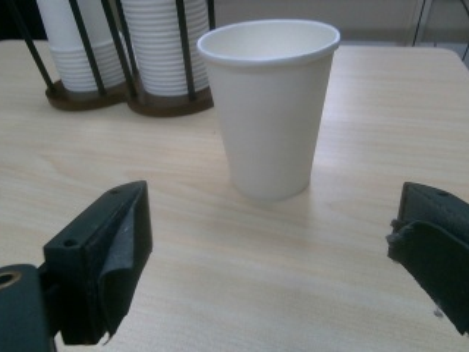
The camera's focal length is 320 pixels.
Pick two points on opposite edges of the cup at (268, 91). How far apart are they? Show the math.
Physical size ≈ 11.0 cm
Edges: (268, 19), (268, 198)
Size in the image = 198 − 19 = 179 px
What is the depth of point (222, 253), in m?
0.170
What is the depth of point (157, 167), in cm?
23.6
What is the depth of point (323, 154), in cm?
23.2
